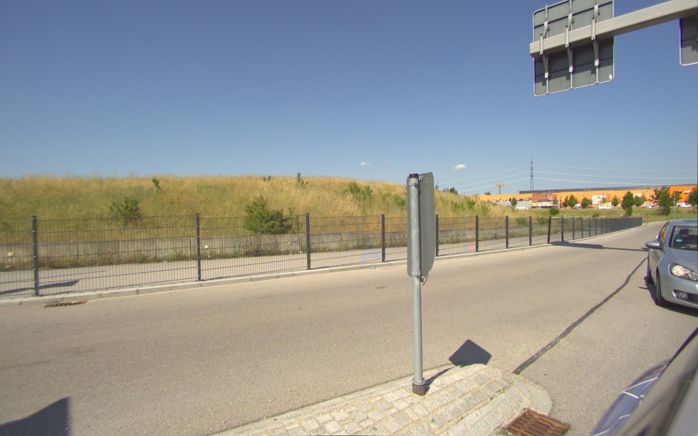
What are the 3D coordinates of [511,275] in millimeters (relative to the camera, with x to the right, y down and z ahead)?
(4019, 1431, 8683)

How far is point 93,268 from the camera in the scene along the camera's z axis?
9.73 metres

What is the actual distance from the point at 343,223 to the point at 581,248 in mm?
11616

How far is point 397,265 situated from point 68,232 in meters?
11.8

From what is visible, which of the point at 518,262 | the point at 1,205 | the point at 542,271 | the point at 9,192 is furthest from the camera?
the point at 9,192

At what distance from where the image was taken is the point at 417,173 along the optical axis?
8.37ft

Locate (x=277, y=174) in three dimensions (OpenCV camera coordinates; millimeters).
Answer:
(-6626, -3804, 35945)

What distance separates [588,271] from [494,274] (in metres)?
2.87

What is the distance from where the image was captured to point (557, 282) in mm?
7839

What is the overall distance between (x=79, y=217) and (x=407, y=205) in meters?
21.4

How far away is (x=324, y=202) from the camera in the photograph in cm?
2287

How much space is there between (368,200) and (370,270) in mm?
16952

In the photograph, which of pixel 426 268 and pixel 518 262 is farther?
pixel 518 262

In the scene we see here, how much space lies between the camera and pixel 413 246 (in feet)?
56.5

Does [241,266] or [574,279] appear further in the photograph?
[241,266]

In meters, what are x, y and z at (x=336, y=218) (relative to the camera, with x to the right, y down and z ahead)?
(-0.48, 0.29, 21.31)

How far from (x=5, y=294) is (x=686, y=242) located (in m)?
12.7

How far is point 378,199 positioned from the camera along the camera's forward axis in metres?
29.8

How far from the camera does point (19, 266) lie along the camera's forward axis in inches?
383

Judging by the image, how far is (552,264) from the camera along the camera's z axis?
10.8 metres

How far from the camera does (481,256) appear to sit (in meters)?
12.4

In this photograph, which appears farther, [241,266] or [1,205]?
[1,205]

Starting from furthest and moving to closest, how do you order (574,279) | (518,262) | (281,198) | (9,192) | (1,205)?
(281,198) → (9,192) → (1,205) → (518,262) → (574,279)
